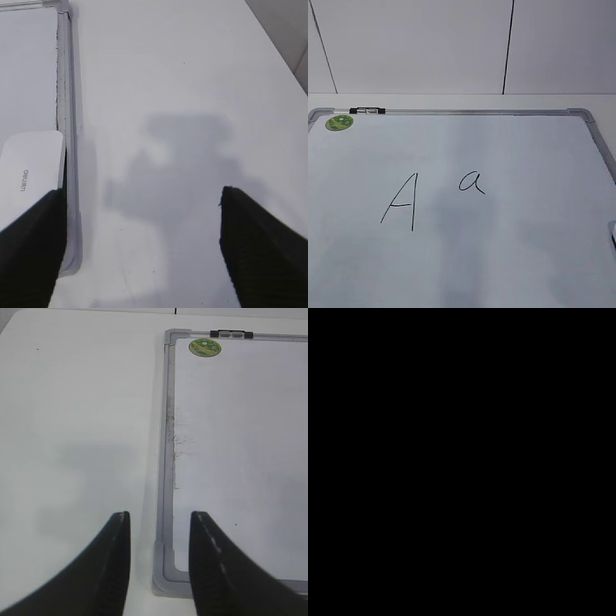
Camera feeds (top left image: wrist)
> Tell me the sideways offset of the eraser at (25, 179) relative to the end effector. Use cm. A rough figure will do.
11 centimetres left
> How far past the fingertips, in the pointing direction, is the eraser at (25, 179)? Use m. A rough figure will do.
about 0.16 metres
